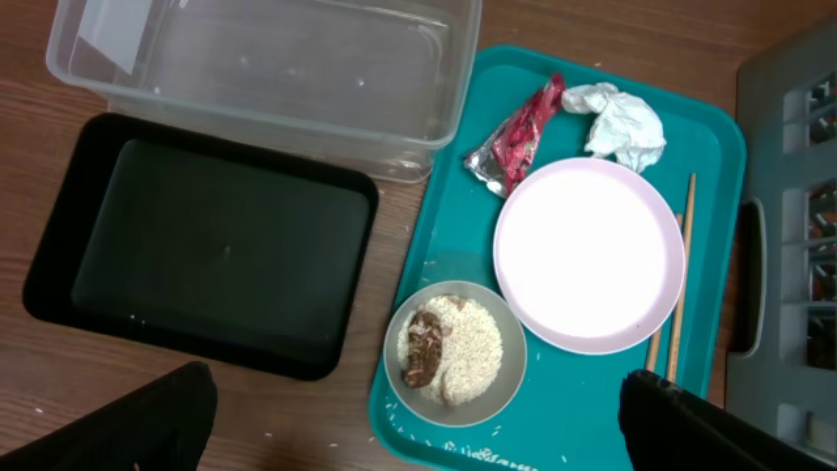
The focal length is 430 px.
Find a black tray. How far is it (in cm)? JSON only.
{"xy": [209, 242], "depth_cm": 39.7}
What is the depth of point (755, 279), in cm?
40.8
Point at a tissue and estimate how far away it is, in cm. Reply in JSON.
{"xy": [623, 124], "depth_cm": 39.8}
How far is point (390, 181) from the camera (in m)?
0.42
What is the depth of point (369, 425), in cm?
38.4
